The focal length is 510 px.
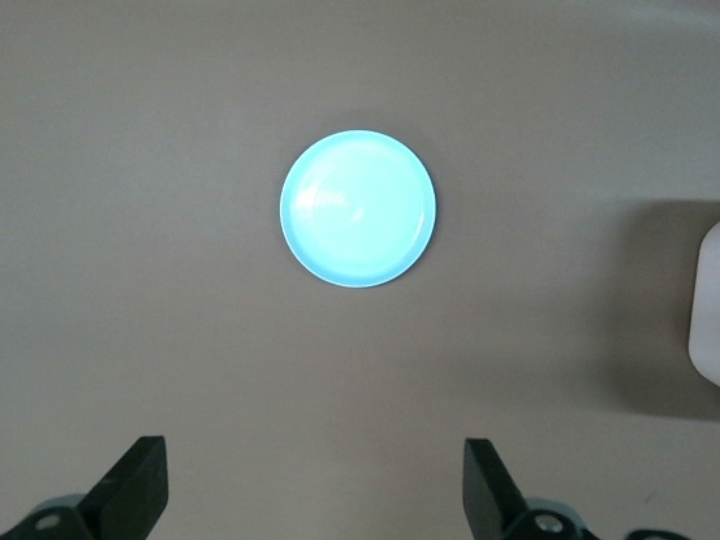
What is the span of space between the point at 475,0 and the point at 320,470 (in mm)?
606

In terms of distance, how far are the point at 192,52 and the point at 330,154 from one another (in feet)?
0.714

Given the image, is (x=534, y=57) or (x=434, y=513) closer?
(x=534, y=57)

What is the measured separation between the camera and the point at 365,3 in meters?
0.606

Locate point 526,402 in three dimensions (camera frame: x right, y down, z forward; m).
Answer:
(0.204, 0.163, 0.621)

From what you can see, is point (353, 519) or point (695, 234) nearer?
point (695, 234)

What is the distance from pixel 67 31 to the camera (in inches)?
24.90

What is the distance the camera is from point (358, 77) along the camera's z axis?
2.007 ft

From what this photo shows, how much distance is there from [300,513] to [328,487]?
0.053 metres

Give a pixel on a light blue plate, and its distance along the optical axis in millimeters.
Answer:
(357,207), 614 millimeters

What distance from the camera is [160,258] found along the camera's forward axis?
0.642m

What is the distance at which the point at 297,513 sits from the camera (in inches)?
25.57

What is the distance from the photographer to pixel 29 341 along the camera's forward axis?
661 mm

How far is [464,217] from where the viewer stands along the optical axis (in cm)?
61.3

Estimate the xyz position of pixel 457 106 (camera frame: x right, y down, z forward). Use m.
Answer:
(0.116, -0.195, 0.606)

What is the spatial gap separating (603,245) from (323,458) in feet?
1.422

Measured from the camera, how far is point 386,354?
629mm

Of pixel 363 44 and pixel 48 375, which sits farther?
pixel 48 375
